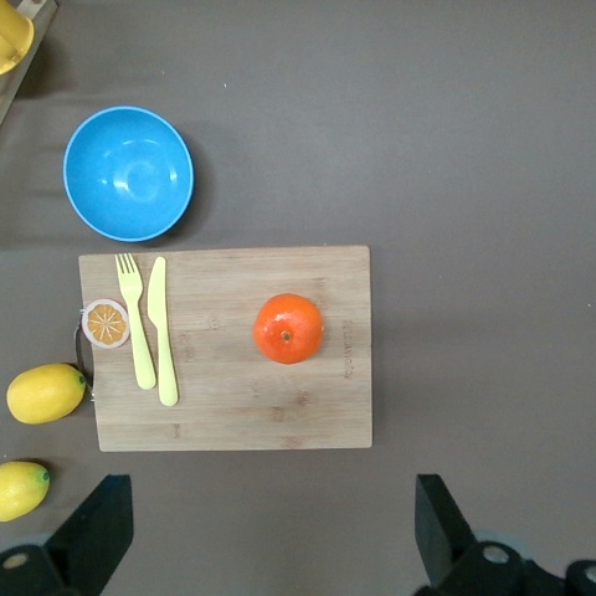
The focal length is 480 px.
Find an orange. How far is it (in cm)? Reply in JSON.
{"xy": [289, 323], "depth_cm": 48.5}
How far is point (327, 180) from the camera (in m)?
0.534
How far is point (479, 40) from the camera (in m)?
0.509
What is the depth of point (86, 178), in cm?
50.4
